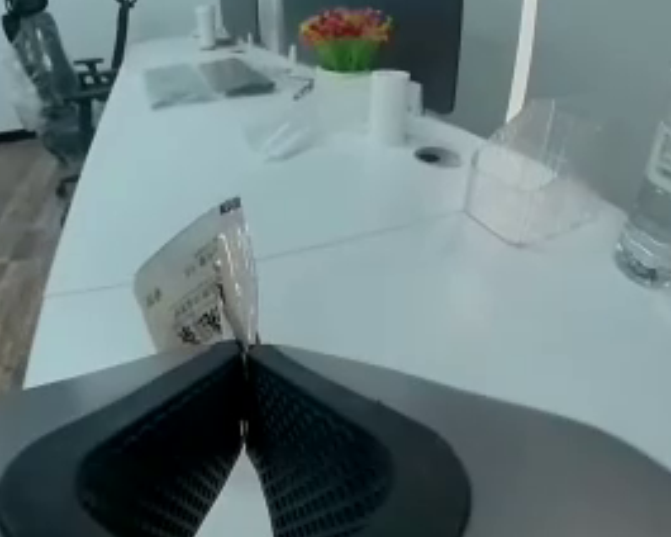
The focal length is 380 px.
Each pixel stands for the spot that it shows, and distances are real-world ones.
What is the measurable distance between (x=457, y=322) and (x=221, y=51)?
4.879ft

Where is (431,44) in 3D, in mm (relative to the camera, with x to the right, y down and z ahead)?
(173, -353, 562)

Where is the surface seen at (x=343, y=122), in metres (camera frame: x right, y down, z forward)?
(0.017, -0.216, 0.554)

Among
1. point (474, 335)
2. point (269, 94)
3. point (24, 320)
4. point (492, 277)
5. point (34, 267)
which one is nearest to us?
point (474, 335)

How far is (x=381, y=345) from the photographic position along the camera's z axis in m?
0.27

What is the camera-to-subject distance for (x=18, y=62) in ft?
3.56

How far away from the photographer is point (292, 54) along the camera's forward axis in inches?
42.25

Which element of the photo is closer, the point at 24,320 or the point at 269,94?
the point at 269,94

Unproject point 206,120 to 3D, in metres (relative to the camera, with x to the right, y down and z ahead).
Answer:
(-0.224, -0.257, 0.612)

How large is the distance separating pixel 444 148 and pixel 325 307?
1.184ft

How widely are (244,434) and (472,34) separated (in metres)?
1.01

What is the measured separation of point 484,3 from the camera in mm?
761

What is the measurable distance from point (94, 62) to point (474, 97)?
250.6 cm

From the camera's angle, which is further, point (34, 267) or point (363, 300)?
point (34, 267)

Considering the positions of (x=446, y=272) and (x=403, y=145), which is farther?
(x=403, y=145)

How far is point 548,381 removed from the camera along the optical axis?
25.0 cm

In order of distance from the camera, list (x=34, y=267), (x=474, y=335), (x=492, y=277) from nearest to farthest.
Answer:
(x=474, y=335) → (x=492, y=277) → (x=34, y=267)

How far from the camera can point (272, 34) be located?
199.7cm

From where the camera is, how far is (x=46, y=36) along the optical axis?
1247 millimetres

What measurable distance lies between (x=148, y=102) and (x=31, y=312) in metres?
0.98

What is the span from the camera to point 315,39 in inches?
23.10

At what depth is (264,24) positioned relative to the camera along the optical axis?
1954 millimetres

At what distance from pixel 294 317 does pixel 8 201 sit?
7.468ft
